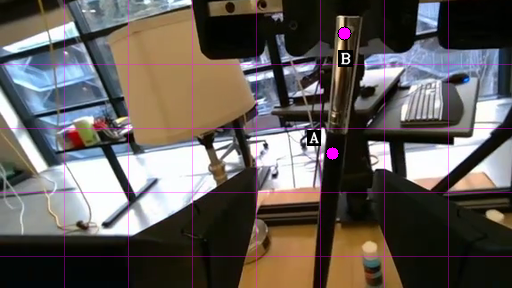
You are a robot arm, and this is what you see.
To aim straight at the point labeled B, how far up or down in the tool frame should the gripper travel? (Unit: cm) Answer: 5 up
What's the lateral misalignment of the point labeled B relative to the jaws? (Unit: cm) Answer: 1 right
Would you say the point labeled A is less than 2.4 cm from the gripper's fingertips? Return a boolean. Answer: True
